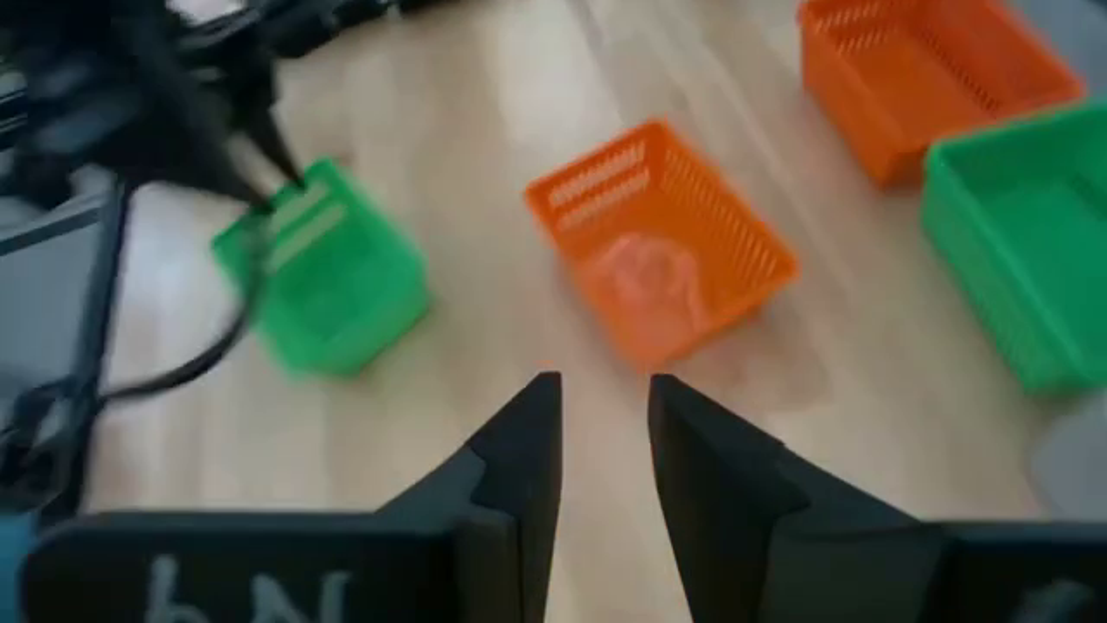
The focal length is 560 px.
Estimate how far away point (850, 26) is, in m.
0.435
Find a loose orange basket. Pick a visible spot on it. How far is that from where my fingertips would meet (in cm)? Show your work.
Where the fingertips would meet: pixel (607, 408), depth ~ 10.9 cm
Loose orange basket: pixel (668, 243), depth ~ 40.4 cm
Ahead = object depth - fingertip depth = 40.4 - 10.9 = 29.5 cm
Right of the fingertips ~ 7.2 cm
Down from the fingertips ~ -6.9 cm
Total distance = sqrt(ahead**2 + right**2 + down**2) = sqrt(29.5**2 + 7.2**2 + (-6.9)**2) = 31.1 cm
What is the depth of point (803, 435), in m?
0.332
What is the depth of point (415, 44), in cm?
57.3
